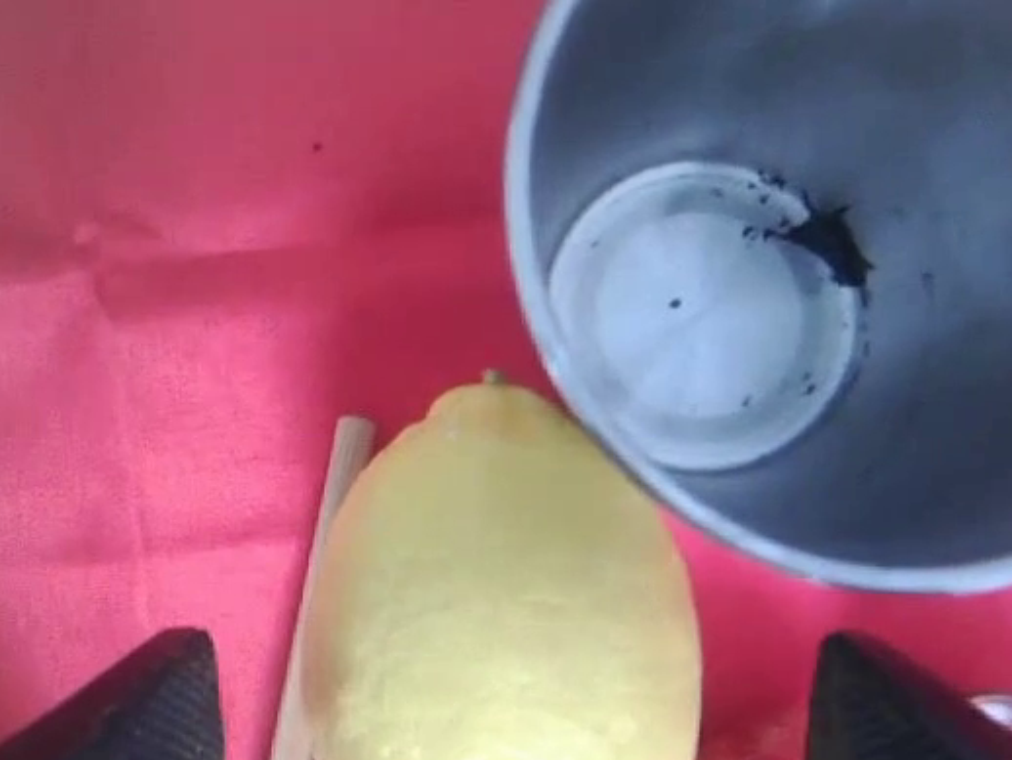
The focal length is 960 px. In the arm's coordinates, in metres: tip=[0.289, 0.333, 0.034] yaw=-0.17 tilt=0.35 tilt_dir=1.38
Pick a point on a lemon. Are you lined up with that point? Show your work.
Lemon: pixel (505, 663)
Going straight down, the gripper lands at: (524, 701)
Error right in the picture: about -0.002 m
Error up in the picture: about 0.007 m
Picture right, in the arm's axes = (cos(yaw), sin(yaw)) = (cos(-0.17), sin(-0.17)) = (0.986, -0.169)
Picture up, in the arm's axes = (-sin(yaw), cos(yaw)) = (0.169, 0.986)
Move = error right * picture right + error up * picture up = -0.002 * (0.986, -0.169) + 0.007 * (0.169, 0.986) = (-0.001, 0.007) m
Target = tip + move = (0.289, 0.333) + (-0.001, 0.007) = (0.288, 0.340) m
Length of the move = sqrt((-0.001)^2 + 0.007^2) = 0.007 m
Lined up (within 0.02 m)? 0.007 < 0.02, so yes
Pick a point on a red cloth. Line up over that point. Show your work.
Red cloth: pixel (196, 229)
Going straight down, the gripper lands at: (524, 701)
Error right in the picture: about -0.055 m
Error up in the picture: about 0.067 m
Picture right, in the arm's axes = (cos(yaw), sin(yaw)) = (cos(-0.17), sin(-0.17)) = (0.986, -0.169)
Picture up, in the arm's axes = (-sin(yaw), cos(yaw)) = (0.169, 0.986)
Move = error right * picture right + error up * picture up = -0.055 * (0.986, -0.169) + 0.067 * (0.169, 0.986) = (-0.043, 0.075) m
Target = tip + move = (0.289, 0.333) + (-0.043, 0.075) = (0.246, 0.408) m
Length of the move = sqrt((-0.043)^2 + 0.075^2) = 0.086 m
Lined up before moving (within 0.02 m)? 0.086 >= 0.02, so no
